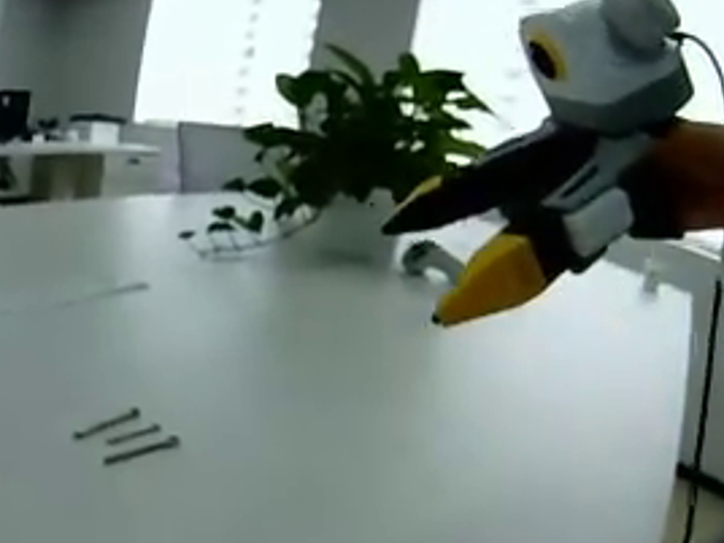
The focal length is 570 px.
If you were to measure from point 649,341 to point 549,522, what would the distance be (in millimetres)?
671

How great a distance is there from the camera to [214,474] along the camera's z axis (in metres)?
0.310

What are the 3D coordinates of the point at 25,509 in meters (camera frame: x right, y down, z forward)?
(-0.173, 0.116, 0.238)

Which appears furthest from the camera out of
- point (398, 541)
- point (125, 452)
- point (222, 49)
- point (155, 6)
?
point (155, 6)

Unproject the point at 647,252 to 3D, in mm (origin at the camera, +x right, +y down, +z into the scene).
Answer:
(1201, -128, 2213)

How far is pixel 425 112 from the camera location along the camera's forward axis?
945 millimetres

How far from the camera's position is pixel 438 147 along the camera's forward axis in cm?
89.6

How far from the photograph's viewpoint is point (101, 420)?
340mm

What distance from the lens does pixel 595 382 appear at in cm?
61.9

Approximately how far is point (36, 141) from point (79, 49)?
78.77 inches

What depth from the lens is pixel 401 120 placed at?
36.14 inches

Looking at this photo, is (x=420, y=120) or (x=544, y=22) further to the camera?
(x=420, y=120)

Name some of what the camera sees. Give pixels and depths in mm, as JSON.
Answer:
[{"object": "potted plant", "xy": [357, 131], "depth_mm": 906}]

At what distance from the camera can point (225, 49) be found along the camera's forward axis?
3.590 m

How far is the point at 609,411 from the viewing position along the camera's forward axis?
0.536 metres

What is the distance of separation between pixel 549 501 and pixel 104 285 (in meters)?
0.517

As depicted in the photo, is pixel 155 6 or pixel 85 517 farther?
pixel 155 6

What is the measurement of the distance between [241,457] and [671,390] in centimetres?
58.1
